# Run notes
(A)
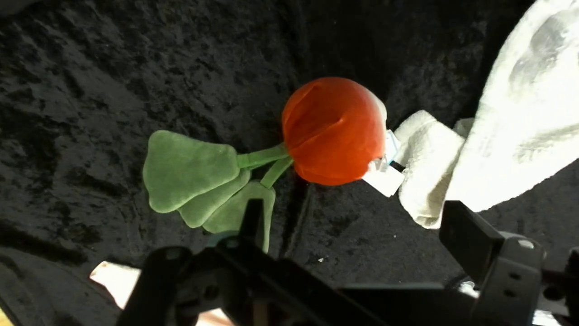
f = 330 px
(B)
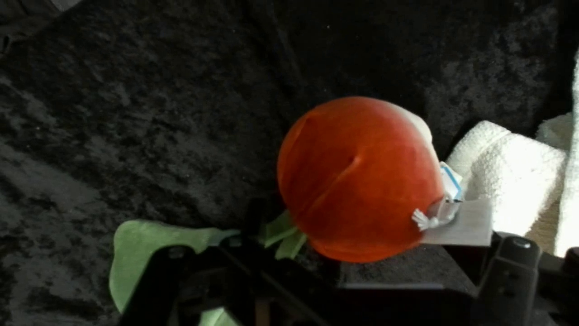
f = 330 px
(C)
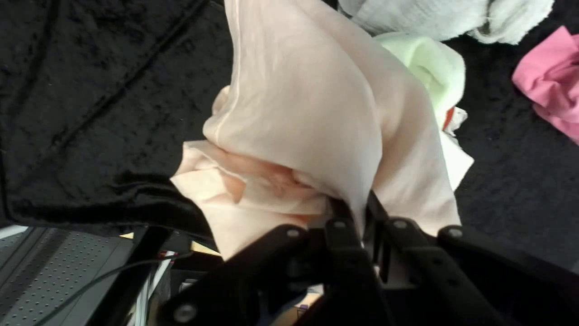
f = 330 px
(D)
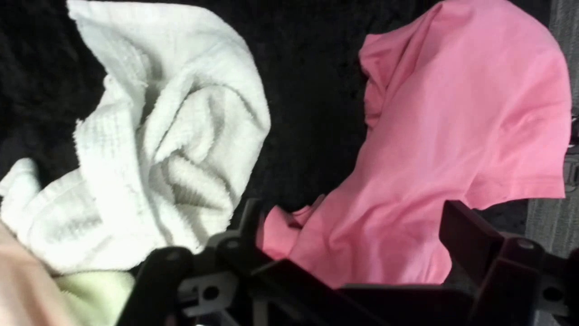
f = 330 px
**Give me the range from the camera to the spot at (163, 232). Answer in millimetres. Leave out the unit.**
252

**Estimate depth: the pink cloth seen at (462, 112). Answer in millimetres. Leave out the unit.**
250

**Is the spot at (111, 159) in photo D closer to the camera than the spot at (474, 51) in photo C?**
yes

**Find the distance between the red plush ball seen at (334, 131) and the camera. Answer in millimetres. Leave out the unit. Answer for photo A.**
225

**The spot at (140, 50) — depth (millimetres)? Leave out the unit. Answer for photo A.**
270

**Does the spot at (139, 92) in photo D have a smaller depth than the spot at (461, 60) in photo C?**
yes

